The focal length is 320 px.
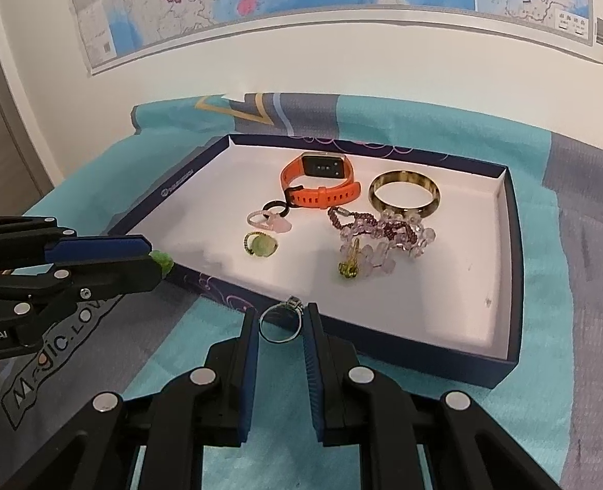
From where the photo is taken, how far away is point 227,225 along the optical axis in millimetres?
265

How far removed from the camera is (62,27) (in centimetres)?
48.6

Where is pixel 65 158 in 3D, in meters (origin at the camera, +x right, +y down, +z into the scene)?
(-0.919, -0.337, 0.958)

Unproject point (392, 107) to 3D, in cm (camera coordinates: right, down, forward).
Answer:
(10.5, -15.4, 32.5)

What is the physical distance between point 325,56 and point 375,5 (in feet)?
0.302

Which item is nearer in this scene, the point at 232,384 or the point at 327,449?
the point at 232,384

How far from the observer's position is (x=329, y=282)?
20.7 cm

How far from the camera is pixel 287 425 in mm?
143

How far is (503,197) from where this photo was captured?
227 mm

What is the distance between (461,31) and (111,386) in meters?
0.430

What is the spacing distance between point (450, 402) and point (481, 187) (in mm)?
239

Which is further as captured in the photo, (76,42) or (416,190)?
(76,42)

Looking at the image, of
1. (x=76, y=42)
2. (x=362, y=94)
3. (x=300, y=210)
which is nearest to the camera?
(x=300, y=210)

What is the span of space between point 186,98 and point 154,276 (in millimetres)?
440

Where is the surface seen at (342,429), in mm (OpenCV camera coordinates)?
(11, 45, 67)

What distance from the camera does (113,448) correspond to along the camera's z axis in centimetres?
5.2

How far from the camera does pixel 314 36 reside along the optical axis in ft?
1.053

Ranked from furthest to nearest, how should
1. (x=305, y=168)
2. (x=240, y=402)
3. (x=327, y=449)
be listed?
(x=305, y=168)
(x=327, y=449)
(x=240, y=402)

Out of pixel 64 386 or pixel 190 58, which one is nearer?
pixel 64 386

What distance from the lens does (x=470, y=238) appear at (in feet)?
0.711

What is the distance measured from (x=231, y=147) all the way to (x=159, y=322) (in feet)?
0.735

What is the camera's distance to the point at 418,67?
29.2cm

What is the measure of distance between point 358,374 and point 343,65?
14.01 inches
